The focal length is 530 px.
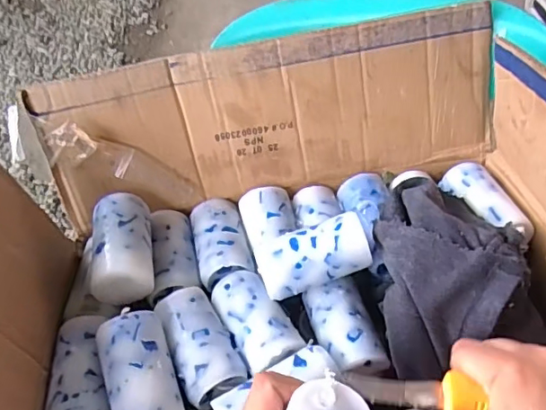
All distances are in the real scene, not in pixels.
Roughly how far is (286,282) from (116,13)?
1991mm

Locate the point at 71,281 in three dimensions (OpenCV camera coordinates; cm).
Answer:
(-18.5, 7.1, 49.8)

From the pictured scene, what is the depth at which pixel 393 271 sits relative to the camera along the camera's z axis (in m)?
0.419

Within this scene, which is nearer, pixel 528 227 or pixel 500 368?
pixel 500 368

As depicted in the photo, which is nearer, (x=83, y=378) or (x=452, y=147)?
(x=83, y=378)

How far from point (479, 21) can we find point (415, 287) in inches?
9.86

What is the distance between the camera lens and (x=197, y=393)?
0.410m

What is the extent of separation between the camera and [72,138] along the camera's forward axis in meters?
0.472

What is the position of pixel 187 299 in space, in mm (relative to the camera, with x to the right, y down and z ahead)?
(-72, 80, 452)

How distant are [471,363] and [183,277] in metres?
0.267

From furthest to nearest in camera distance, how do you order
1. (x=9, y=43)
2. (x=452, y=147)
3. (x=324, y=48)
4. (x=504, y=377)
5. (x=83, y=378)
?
(x=9, y=43), (x=452, y=147), (x=324, y=48), (x=83, y=378), (x=504, y=377)

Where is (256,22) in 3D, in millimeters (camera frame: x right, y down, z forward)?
(-16, -181, 523)

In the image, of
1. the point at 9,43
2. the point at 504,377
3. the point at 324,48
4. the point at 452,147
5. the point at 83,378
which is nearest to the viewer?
the point at 504,377

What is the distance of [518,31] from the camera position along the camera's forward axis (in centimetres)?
46.4

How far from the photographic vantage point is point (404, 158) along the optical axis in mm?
529

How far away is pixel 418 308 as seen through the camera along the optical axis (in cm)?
40.0

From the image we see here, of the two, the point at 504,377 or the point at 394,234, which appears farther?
the point at 394,234

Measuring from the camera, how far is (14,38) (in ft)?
6.798

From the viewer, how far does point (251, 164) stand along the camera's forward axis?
0.525 metres

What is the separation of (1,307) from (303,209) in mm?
270

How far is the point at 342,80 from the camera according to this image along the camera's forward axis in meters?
0.489

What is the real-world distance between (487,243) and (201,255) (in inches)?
9.96

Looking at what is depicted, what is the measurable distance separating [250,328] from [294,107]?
0.683 feet
